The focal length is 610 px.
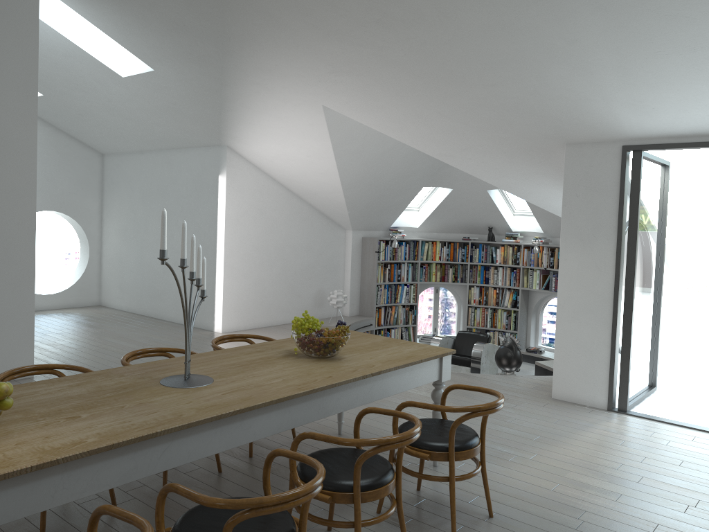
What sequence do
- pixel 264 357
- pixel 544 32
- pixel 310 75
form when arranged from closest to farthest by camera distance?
1. pixel 264 357
2. pixel 544 32
3. pixel 310 75

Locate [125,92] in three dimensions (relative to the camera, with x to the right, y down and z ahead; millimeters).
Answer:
(-2906, -1969, 7793)

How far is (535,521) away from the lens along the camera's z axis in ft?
11.3

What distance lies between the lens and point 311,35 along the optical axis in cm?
541

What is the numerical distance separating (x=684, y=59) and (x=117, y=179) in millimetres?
8697

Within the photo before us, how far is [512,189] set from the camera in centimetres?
713

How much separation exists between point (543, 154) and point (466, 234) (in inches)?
207

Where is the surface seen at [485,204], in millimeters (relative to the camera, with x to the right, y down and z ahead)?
(2237, -743, 10465)

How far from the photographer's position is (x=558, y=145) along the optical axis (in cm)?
592

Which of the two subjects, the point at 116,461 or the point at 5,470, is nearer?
the point at 5,470

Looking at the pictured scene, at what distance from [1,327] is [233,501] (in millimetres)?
4751

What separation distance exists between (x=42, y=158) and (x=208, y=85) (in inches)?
175

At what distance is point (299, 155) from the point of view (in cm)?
805

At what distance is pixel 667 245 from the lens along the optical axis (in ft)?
69.5

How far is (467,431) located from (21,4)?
5.48 m

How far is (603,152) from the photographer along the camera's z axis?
5.62m

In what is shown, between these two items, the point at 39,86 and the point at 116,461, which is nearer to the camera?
the point at 116,461

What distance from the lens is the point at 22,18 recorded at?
18.8 ft

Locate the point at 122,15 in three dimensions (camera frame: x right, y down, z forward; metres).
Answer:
(-2.29, -2.28, 6.04)

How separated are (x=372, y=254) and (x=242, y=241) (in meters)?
2.59

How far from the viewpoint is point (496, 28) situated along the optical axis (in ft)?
15.1

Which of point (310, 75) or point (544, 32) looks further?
point (310, 75)

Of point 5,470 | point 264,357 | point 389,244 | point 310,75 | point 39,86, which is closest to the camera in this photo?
point 5,470
